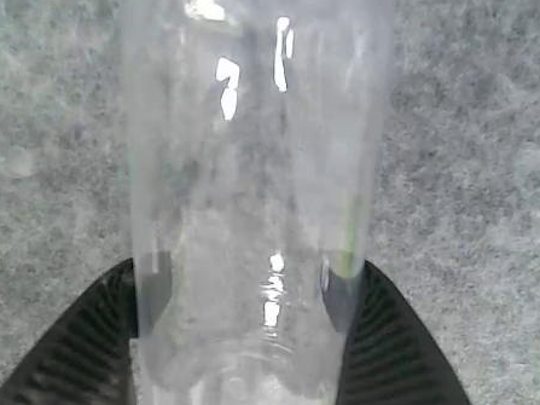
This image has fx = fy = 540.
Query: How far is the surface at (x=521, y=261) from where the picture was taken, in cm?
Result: 16.9 cm or so.
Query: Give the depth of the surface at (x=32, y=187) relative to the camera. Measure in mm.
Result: The surface at (x=32, y=187) sits about 144 mm away.
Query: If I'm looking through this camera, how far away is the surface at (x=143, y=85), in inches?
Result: Roughly 5.0 in.
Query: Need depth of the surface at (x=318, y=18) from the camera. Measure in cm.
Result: It's roughly 12.3 cm from the lens.
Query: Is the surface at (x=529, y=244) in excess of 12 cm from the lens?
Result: Yes.
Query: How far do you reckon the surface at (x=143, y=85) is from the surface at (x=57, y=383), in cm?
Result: That's roughly 6.9 cm.
